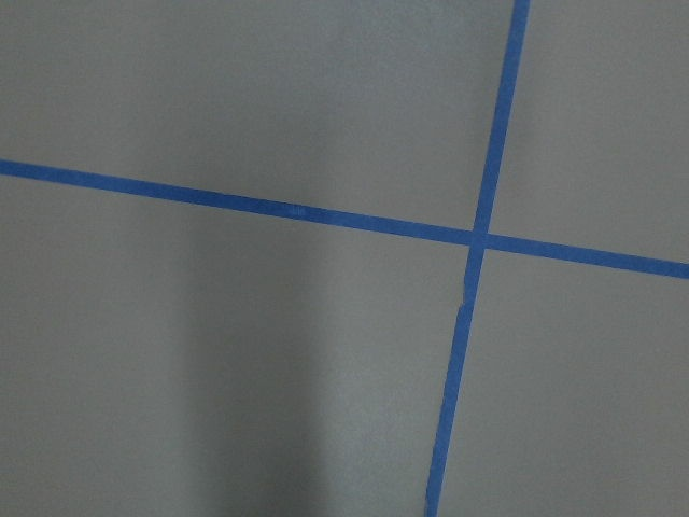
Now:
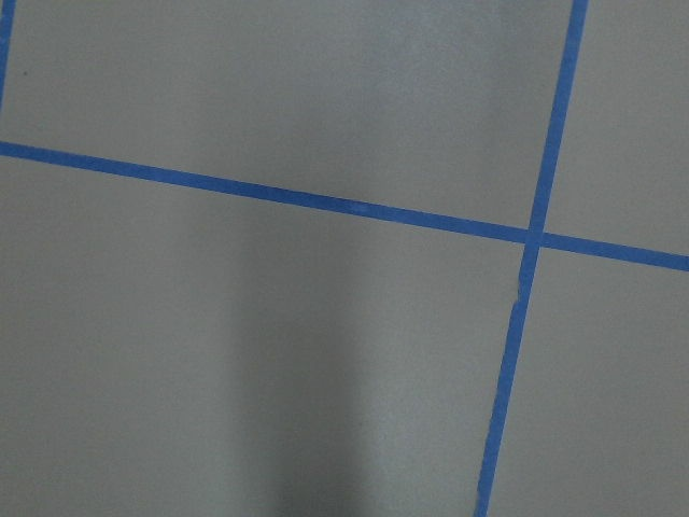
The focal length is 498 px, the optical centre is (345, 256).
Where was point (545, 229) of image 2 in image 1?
[489, 231]
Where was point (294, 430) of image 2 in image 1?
[239, 441]
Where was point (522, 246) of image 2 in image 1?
[467, 247]
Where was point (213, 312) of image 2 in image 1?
[150, 323]
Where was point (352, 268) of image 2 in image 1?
[294, 274]
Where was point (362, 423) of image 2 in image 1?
[308, 432]
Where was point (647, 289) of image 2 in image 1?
[592, 288]
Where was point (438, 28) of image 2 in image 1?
[377, 20]
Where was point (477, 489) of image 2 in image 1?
[426, 492]
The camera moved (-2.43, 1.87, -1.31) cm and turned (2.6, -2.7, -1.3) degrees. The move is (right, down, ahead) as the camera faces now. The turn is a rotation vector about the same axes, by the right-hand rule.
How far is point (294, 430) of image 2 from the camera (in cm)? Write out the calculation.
Match in image 1: (239, 441)
Lens distortion: small
Without the rotation = (239, 441) rotated by (-2.6, 2.7, 1.3) degrees = (257, 463)
Disparity in x = 257 - 294 = -37 px
Pixels from centre = 257 - 345 = -88 px
Depth = (focal length · move right - pixels from centre · move ahead) / disparity = (498 · (-2.43) - (-88) · (-1.31)) / (-37) = (-1210.14 - 115.28) / (-37) = -1325.42 / (-37) = 35.8 cm
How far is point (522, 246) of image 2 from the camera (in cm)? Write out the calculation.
Match in image 1: (467, 247)
Lens distortion: small
Without the rotation = (467, 247) rotated by (-2.6, 2.7, 1.3) degrees = (492, 273)
Disparity in x = 492 - 522 = -30 px
Pixels from centre = 492 - 345 = 147 px
Depth = (focal length · move right - pixels from centre · move ahead) / disparity = (498 · (-2.43) - 147 · (-1.31)) / (-30) = (-1210.14 - (-192.57)) / (-30) = -1017.57 / (-30) = 33.9 cm
